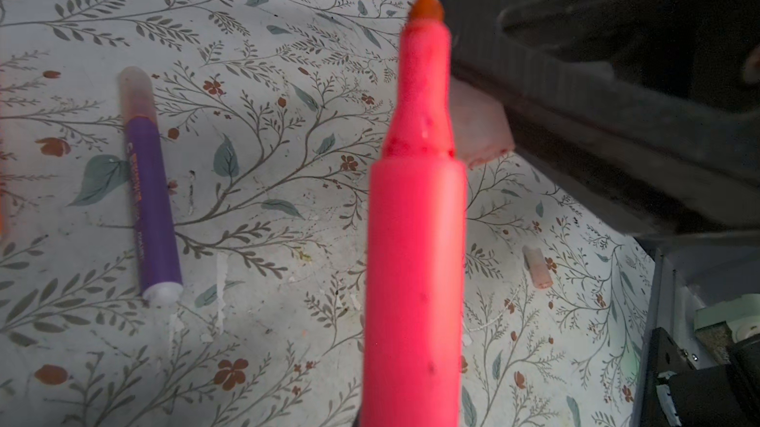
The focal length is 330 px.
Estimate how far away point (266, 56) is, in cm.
27.6
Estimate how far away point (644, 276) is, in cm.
46.2
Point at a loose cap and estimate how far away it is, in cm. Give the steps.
Position in the image: (537, 266)
Opposite edges: (531, 246), (545, 289)
Size in the image = √((545 − 531)² + (289 − 246)²) = 45 px
Real size ≈ 4.3 cm
Depth = focal length × real size ÷ size in the image = 330 × 4.3 ÷ 45 = 31.5 cm
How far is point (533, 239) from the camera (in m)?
0.357
